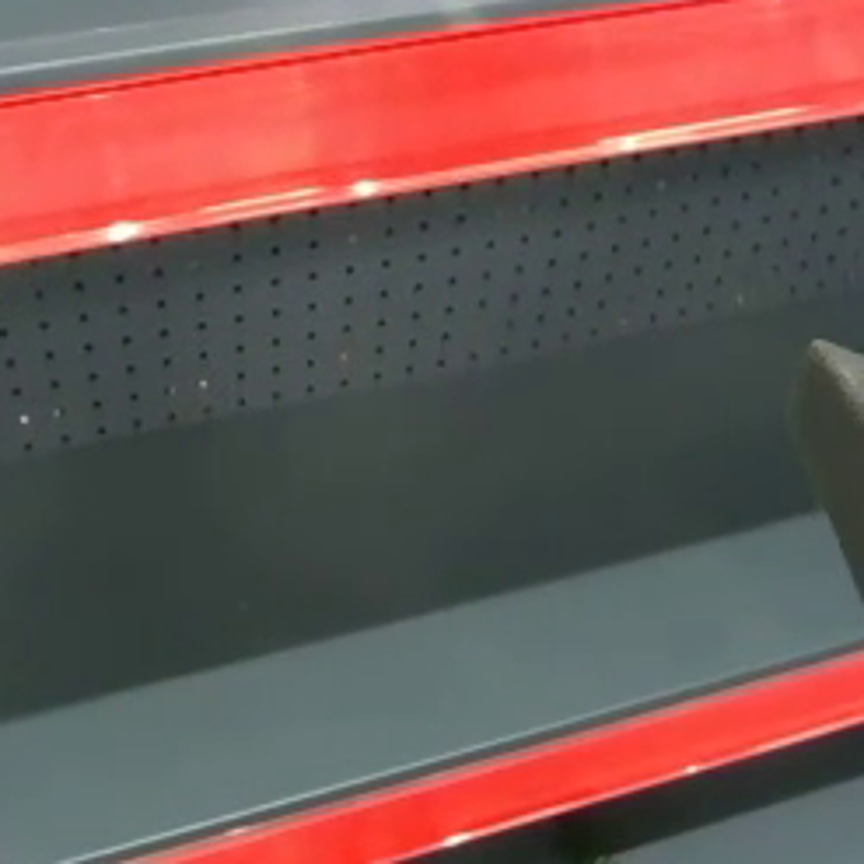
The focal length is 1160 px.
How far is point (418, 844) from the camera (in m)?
0.608
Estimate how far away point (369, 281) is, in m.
0.764
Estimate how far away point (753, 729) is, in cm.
64.5
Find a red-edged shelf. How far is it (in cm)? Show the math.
Location: (561, 40)
Opposite edges: (554, 15), (576, 163)
Size in the image = sqrt((576 - 554)^2 + (163 - 15)^2) = 150 px
Physical size ≈ 3.9 cm
Depth = focal length * physical size / size in the image = 1160 * 3.9 / 150 = 30.2 cm
